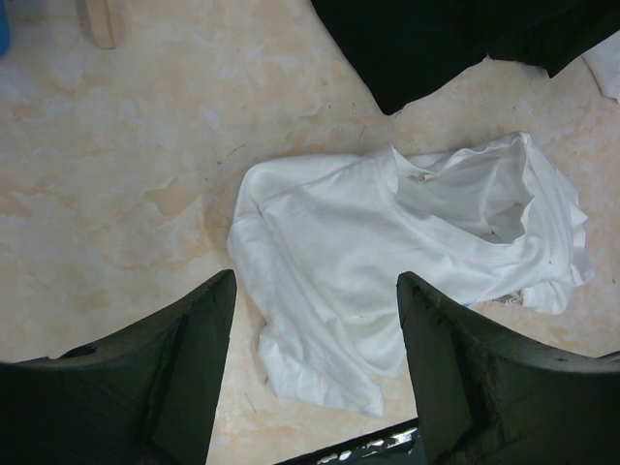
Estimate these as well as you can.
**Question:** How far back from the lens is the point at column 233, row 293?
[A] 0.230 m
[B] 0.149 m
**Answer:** B

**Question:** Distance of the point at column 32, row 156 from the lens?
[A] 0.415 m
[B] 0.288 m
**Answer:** B

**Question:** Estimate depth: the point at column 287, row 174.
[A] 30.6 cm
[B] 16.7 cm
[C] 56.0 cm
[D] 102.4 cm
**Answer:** A

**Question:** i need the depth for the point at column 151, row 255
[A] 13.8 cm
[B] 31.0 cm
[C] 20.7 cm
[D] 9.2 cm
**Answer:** B

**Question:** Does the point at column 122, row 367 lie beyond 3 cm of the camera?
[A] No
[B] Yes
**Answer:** B

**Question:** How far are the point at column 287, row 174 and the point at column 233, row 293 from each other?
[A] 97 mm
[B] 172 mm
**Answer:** B

